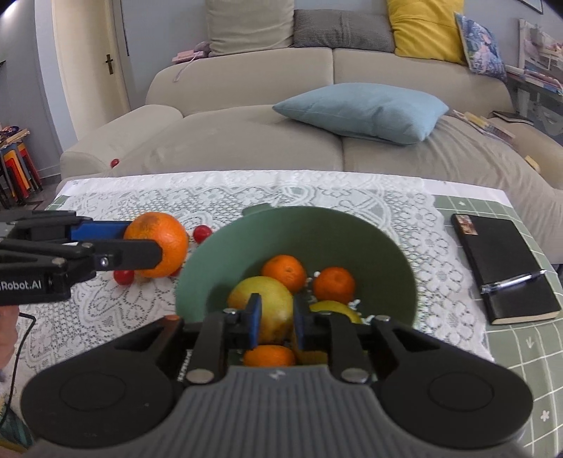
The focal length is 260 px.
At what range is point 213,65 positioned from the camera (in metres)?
1.067

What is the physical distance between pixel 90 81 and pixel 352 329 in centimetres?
302.1

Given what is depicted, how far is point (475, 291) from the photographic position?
0.848 feet

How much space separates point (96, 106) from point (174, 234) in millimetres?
2871

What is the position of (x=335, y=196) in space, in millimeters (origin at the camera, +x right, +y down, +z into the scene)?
(98, -70, 443)

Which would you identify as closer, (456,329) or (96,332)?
(456,329)

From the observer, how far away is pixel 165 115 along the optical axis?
42.26 inches

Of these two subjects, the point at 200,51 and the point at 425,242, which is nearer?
the point at 425,242

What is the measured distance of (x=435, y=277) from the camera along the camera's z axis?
0.286m

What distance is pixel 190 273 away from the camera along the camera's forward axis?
0.224m

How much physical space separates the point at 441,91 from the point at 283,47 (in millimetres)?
782

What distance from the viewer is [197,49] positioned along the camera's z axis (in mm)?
1103

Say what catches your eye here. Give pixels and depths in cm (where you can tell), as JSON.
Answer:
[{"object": "green bowl", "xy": [387, 246], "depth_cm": 23.1}, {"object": "yellow-green fruit", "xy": [266, 302]}]

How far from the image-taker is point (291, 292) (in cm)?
26.9

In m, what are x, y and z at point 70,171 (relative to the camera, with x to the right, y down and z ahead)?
(-0.786, -0.251, 0.744)

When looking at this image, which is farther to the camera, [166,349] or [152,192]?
[152,192]

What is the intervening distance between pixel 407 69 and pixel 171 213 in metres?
1.158

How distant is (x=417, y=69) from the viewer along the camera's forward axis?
90.1 cm
